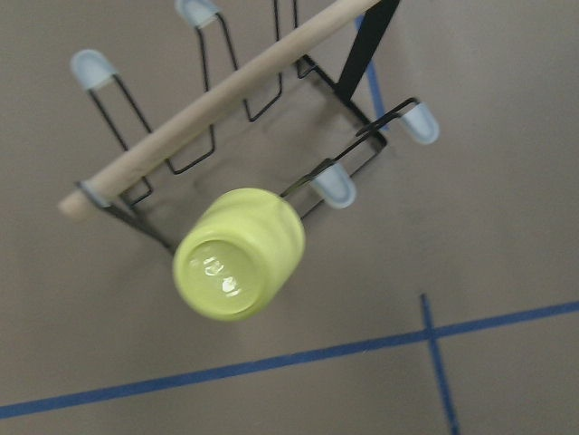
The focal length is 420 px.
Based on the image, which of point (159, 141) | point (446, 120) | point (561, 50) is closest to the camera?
point (159, 141)

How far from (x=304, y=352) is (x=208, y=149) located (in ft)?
0.69

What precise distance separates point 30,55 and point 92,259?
0.675 feet

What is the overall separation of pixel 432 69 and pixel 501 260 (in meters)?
0.21

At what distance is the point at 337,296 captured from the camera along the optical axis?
0.39 metres

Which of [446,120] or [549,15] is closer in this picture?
[446,120]

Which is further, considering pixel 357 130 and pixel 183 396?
pixel 357 130

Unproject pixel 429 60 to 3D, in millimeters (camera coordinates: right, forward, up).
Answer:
(148, 447, 169)

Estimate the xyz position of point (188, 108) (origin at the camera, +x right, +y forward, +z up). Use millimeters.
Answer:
(-54, 225, 60)

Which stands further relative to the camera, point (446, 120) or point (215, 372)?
point (446, 120)

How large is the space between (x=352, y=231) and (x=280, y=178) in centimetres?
8.6

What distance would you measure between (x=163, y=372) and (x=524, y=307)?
1.136 ft

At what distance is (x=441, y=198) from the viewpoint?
0.42 metres

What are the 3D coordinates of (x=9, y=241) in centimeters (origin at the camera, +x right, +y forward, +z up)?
(-24.7, 36.9, -1.9)

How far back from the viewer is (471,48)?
45.6 centimetres

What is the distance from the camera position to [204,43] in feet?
1.39

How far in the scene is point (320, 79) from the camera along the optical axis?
1.404 feet

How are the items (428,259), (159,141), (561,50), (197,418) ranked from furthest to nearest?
(561,50) → (428,259) → (197,418) → (159,141)

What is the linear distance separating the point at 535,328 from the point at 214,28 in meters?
0.43

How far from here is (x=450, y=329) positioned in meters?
0.40

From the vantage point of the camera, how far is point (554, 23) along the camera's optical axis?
47.3cm

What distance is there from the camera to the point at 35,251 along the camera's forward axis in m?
0.37

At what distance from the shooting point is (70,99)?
1.299 ft
